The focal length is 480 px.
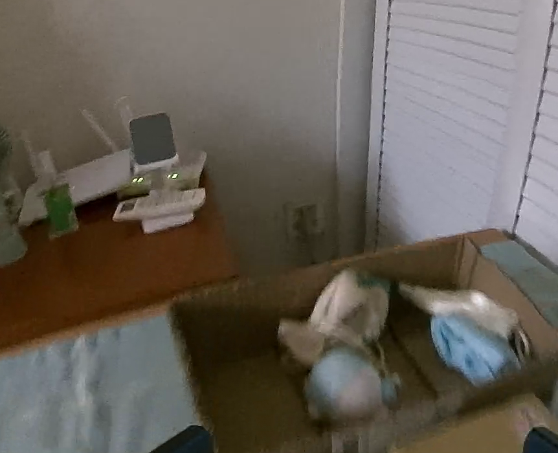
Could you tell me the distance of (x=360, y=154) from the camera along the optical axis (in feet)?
3.252

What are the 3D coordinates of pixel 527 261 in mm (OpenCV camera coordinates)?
(249, 29, 441)

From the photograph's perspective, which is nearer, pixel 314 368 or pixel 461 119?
pixel 314 368

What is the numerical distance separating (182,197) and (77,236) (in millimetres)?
169

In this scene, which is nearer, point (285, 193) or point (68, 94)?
point (68, 94)

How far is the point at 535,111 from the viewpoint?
0.450m

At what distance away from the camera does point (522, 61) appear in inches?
17.70

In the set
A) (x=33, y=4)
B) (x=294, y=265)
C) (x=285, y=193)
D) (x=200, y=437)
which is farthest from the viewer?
(x=294, y=265)

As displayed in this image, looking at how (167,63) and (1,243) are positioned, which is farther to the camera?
(167,63)

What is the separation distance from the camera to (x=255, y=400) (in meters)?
0.306

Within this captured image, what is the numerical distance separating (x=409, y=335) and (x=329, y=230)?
73.4cm

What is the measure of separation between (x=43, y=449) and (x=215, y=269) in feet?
1.048

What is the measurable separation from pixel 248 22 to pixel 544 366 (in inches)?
30.60

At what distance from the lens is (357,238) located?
107.8 centimetres

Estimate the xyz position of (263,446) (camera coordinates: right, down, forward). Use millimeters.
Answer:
(-13, 133, 274)

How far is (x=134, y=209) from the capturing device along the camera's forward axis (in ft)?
2.238

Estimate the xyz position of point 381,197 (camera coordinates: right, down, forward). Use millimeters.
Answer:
(206, -61, 968)

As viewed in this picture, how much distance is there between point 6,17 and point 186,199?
49.2cm

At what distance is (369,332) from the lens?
1.025ft

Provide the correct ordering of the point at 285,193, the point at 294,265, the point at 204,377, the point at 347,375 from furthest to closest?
the point at 294,265
the point at 285,193
the point at 204,377
the point at 347,375

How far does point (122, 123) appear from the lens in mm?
846

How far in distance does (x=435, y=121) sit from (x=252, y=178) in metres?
0.395

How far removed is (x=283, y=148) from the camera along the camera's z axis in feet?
3.162
